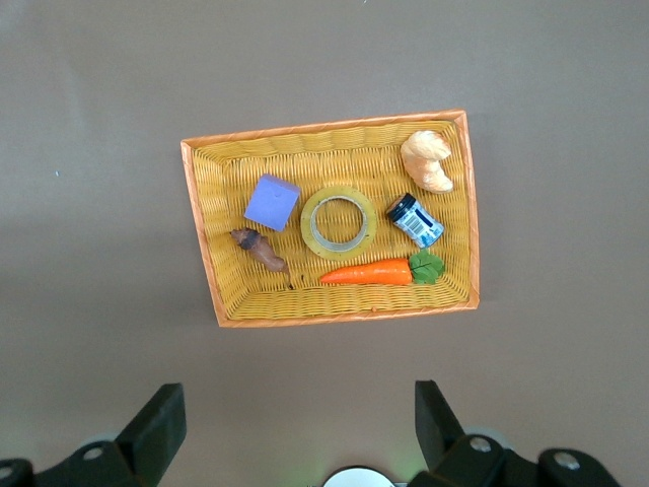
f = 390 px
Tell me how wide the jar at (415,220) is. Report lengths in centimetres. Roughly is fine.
Approximately 4 cm.

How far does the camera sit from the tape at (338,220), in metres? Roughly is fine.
About 0.62 m.

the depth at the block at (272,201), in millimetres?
It's about 553 mm away.

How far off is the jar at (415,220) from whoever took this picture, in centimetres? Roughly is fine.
Its depth is about 57 cm.

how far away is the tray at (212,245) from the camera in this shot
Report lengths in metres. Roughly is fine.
Its depth is about 0.58 m.

